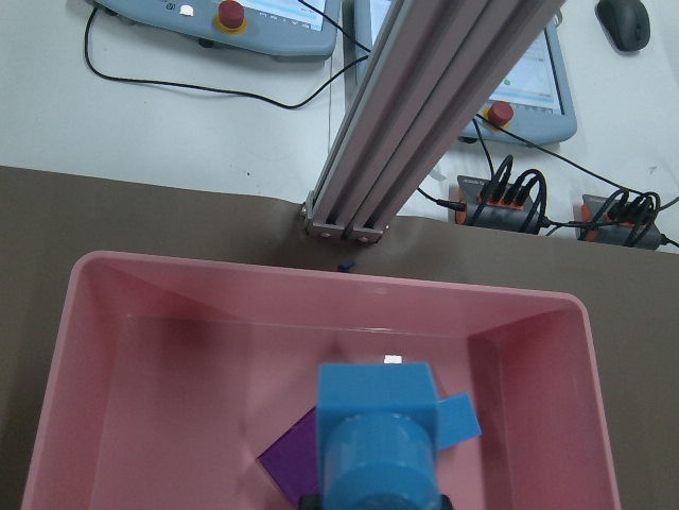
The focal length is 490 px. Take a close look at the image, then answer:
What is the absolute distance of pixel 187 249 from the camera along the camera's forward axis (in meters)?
0.39

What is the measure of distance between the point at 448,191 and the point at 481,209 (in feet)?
0.41

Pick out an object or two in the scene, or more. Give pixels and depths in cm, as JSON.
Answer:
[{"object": "aluminium post", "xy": [446, 106], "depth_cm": 26.7}, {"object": "bar", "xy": [379, 436], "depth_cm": 13.1}, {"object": "box", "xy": [107, 320], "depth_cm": 32.5}]

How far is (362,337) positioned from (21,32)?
1.660 ft

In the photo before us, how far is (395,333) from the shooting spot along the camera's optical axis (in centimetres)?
40.5

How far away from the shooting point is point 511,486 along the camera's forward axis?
383mm

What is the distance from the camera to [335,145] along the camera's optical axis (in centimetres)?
33.5

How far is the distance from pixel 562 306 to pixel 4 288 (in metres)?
0.39

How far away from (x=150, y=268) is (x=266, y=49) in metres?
0.39

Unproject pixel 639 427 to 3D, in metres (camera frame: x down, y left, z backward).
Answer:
(0.149, -0.263, -0.432)

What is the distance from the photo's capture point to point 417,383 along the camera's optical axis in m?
0.15

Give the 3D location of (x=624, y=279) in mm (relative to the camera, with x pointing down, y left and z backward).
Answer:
(22, -281, -487)

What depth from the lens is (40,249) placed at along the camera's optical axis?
36.2 centimetres

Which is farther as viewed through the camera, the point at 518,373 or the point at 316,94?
the point at 316,94

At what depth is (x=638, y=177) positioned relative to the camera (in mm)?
694

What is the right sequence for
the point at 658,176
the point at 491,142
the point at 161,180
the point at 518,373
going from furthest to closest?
the point at 658,176, the point at 491,142, the point at 161,180, the point at 518,373

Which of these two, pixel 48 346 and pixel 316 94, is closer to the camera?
pixel 48 346

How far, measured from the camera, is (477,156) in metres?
0.64
